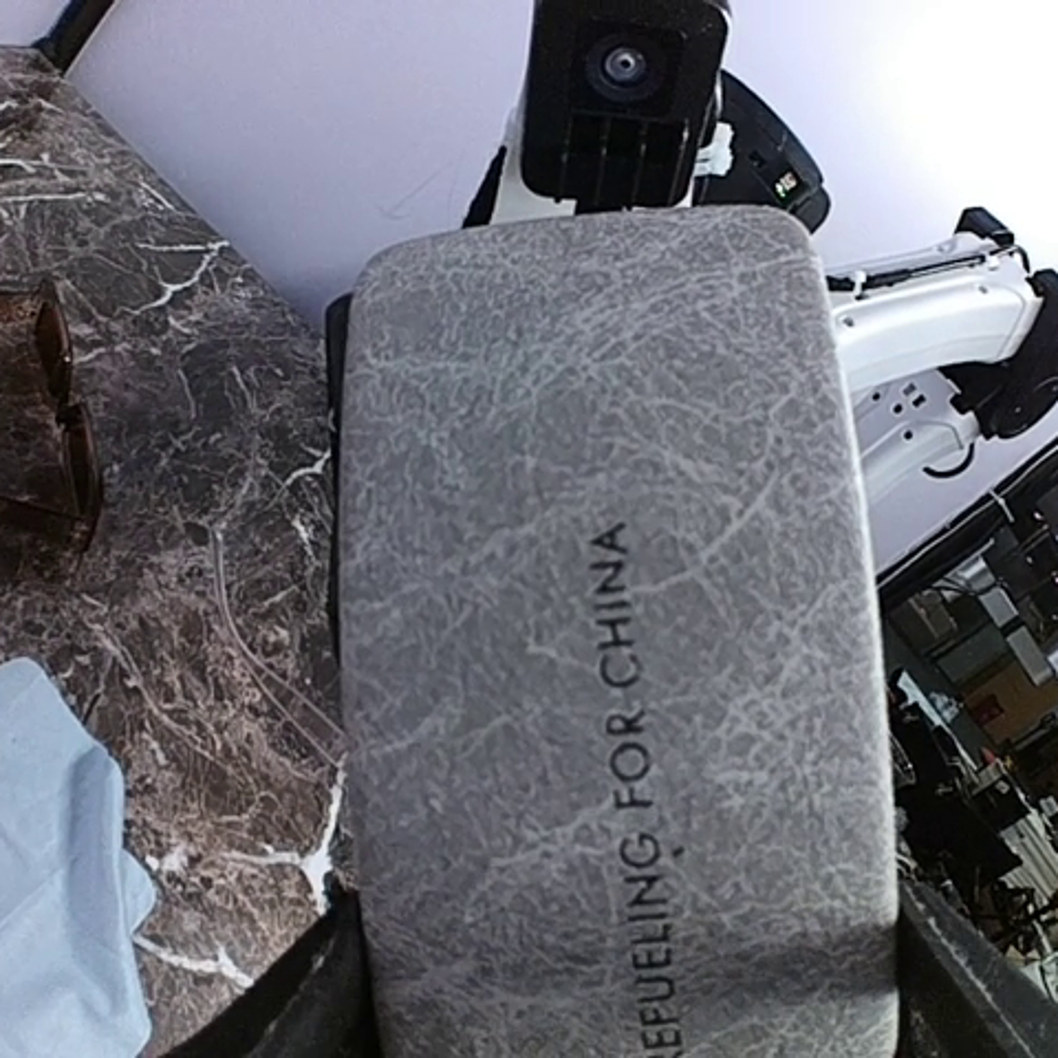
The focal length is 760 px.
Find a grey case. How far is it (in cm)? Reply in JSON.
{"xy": [620, 792], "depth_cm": 8.3}
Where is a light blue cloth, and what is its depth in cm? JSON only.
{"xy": [40, 893], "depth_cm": 17.7}
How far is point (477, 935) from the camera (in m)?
0.080
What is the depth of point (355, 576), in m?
0.089
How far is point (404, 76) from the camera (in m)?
0.562
